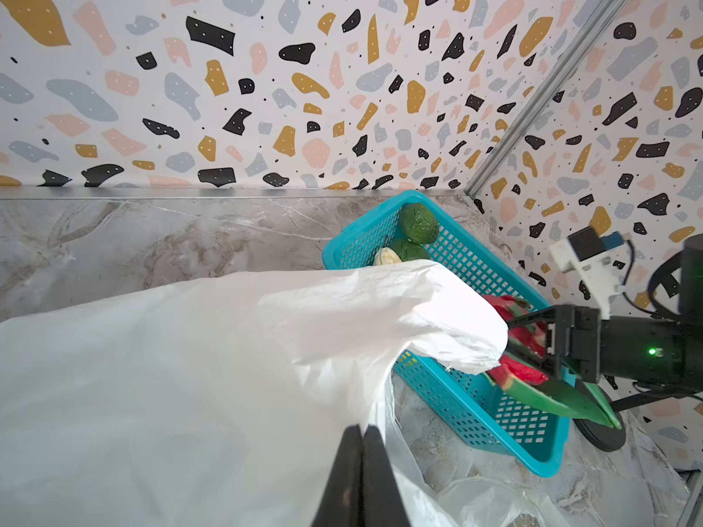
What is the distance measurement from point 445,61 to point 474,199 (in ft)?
1.387

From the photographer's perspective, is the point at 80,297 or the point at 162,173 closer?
the point at 80,297

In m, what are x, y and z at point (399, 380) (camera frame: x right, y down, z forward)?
(0.069, 0.157, 0.413)

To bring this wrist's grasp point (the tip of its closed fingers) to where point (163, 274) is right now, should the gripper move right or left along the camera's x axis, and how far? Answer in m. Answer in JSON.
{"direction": "left", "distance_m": 0.244}

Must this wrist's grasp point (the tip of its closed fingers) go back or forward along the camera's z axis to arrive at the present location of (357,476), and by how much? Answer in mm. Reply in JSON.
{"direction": "back", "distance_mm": 20}

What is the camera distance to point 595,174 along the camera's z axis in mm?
623

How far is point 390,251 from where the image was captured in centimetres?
46.6

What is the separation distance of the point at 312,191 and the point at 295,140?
0.100 metres

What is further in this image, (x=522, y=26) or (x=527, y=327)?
(x=522, y=26)

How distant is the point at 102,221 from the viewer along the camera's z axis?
0.407 metres

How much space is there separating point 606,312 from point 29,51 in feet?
2.088

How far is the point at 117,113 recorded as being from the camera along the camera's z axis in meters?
0.402

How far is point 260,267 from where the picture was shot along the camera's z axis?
0.446 metres

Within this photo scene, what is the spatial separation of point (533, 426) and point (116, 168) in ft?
2.164

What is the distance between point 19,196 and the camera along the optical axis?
396 millimetres

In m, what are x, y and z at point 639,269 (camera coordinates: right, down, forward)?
(0.589, 0.012, 0.576)

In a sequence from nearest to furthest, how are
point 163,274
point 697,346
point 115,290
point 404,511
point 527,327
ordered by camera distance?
point 404,511, point 697,346, point 527,327, point 115,290, point 163,274

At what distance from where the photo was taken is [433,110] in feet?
1.982

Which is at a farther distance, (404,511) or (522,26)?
(522,26)

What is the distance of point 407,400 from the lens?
0.400 metres

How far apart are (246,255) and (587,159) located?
0.723 meters

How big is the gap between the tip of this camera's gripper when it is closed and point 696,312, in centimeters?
30.3

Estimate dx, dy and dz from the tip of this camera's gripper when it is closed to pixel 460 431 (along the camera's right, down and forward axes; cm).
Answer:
(14.2, 15.4, 28.6)

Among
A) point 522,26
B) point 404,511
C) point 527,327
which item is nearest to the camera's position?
point 404,511

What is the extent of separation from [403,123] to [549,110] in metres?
0.370

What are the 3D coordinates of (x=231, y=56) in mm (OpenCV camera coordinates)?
(-154, -249, 405)

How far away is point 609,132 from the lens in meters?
0.598
